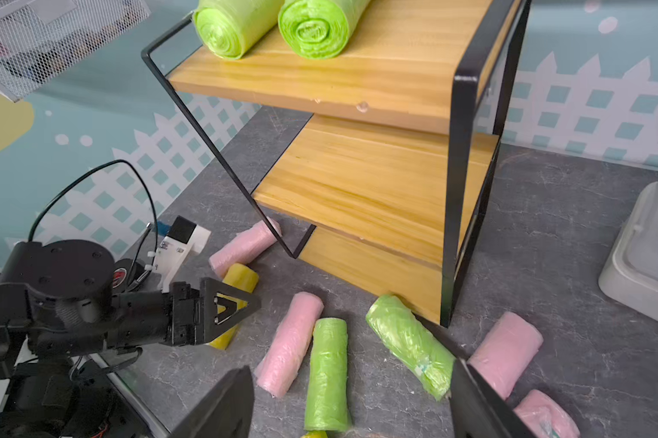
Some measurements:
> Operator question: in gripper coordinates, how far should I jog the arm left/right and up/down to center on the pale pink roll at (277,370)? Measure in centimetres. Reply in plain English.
The sideways and vertical offset from the gripper's axis to the pale pink roll at (277,370) is 10.0 cm left and 26.0 cm down.
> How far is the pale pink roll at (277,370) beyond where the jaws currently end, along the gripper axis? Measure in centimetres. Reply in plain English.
The pale pink roll at (277,370) lies ahead of the gripper tips, along the gripper axis, by 21.5 cm.
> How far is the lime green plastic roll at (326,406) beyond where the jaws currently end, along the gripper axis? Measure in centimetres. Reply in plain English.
The lime green plastic roll at (326,406) lies ahead of the gripper tips, along the gripper axis, by 17.2 cm.
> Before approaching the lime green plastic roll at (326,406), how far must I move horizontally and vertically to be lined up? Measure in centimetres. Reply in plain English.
To face the lime green plastic roll at (326,406) head-on, the hand should translate 2.9 cm left and 26.7 cm down.
